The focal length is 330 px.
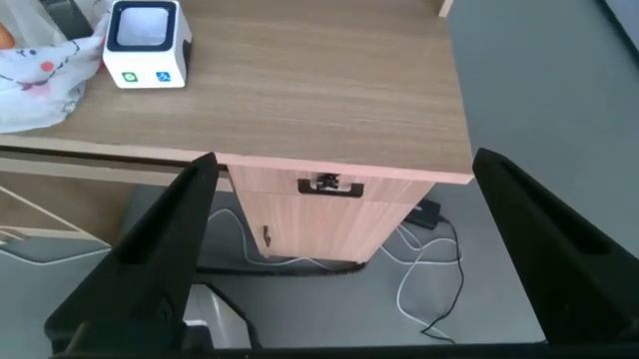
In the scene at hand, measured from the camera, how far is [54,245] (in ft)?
3.35

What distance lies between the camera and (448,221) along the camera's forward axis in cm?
121.9

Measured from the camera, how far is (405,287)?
43.10 inches

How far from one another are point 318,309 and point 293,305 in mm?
80

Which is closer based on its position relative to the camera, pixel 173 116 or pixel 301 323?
pixel 173 116

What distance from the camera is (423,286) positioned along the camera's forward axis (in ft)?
3.62

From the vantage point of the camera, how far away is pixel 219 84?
1.574 ft

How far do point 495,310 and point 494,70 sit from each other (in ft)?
3.76

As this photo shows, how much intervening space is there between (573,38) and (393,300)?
1808 mm

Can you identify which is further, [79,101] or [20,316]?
[20,316]

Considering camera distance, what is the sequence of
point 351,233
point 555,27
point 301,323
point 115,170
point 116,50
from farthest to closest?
point 555,27 > point 301,323 > point 351,233 > point 115,170 > point 116,50

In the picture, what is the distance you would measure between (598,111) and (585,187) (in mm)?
478

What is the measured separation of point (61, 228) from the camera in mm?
987

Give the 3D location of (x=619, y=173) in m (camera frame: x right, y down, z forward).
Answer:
(1.313, -0.016, 1.410)

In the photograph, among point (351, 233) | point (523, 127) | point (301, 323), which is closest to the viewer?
point (351, 233)

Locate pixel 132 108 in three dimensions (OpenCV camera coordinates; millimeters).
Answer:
(-255, -94, 446)

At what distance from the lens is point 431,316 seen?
106.4cm

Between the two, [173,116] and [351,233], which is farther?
[351,233]

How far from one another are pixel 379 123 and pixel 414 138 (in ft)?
0.18

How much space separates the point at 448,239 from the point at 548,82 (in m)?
1.06

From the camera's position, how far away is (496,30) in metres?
1.76

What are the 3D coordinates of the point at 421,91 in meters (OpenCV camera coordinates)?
(0.165, -0.136, 0.519)

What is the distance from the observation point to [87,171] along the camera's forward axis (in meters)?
0.53
